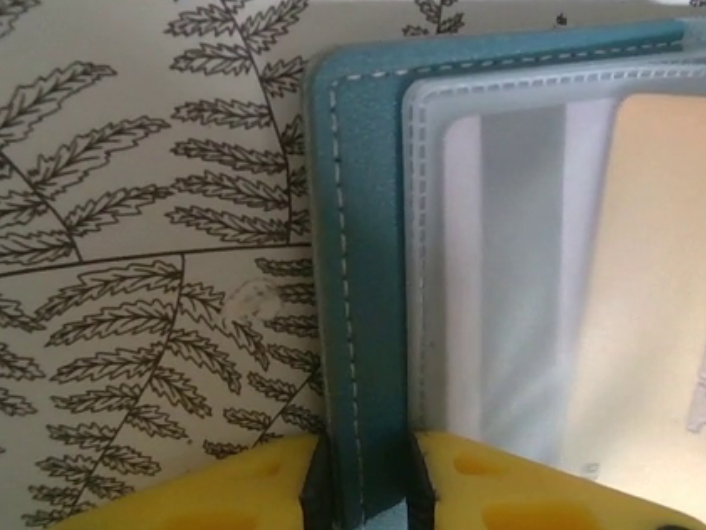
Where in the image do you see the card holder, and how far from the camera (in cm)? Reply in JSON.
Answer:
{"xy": [361, 255], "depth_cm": 8.2}

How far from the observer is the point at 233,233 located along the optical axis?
8.1 centimetres

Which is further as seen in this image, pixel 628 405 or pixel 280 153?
pixel 628 405

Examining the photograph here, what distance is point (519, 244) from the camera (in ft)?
0.29

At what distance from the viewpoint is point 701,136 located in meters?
0.09

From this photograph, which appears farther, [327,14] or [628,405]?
[628,405]

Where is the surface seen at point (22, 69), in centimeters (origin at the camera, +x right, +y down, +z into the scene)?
(-3.4, -2.0, 6.7)

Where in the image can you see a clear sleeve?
[520,255]

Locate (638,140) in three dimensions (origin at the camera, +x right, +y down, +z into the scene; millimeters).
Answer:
(39, -17, 88)

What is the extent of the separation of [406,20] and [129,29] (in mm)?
33

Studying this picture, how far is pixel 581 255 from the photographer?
9.1 centimetres

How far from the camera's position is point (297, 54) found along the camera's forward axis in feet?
0.25

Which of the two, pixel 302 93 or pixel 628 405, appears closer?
pixel 302 93

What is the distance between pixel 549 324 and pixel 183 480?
0.05 meters

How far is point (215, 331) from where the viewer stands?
0.08 meters

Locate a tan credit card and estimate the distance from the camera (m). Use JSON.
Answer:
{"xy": [705, 306], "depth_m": 0.098}

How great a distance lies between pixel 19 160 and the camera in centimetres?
6.9

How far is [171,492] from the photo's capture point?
0.243ft

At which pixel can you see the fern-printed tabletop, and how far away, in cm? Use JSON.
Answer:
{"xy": [34, 155], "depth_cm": 7.0}

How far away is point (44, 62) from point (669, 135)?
0.260 feet
